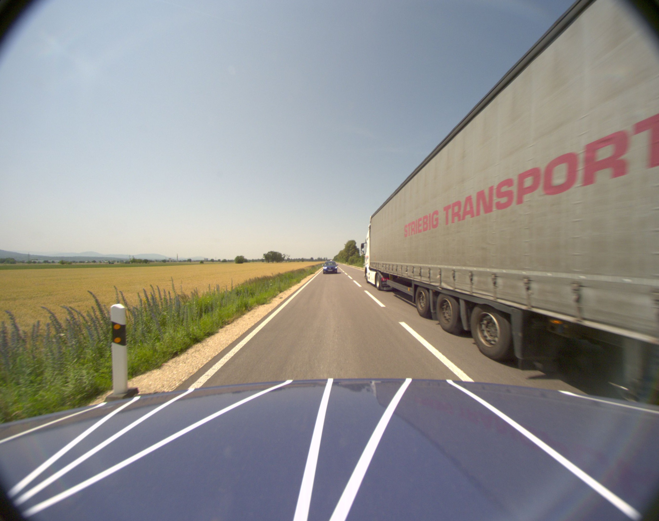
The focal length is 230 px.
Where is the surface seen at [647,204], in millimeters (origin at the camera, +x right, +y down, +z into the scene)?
(2297, -426, 1676)

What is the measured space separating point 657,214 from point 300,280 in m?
17.6

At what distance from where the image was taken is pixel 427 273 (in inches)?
226

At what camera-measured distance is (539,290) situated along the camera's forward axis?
8.25ft

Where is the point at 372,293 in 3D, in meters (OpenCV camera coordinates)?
(2.08, 1.52, 11.53)

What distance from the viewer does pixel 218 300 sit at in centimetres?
828

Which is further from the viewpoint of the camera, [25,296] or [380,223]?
[25,296]

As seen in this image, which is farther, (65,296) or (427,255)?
(65,296)

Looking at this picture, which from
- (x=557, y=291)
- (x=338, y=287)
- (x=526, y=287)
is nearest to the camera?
(x=557, y=291)

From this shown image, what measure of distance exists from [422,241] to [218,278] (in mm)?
29496

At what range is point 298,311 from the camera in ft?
25.6

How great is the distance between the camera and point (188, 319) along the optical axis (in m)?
6.46

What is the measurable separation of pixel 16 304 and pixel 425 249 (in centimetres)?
2030

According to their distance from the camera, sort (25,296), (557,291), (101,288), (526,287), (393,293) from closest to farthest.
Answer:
(557,291) → (526,287) → (393,293) → (25,296) → (101,288)

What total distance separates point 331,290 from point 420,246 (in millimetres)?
7764

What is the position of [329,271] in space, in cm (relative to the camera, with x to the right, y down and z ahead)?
(-15, 94, 2727)

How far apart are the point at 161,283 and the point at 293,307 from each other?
69.7 feet

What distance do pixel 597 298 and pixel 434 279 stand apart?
3.09 m

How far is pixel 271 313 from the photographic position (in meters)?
7.81

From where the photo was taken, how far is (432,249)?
523 cm

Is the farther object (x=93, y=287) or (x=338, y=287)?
(x=93, y=287)

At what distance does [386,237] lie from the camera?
383 inches

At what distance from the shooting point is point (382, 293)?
11697 millimetres
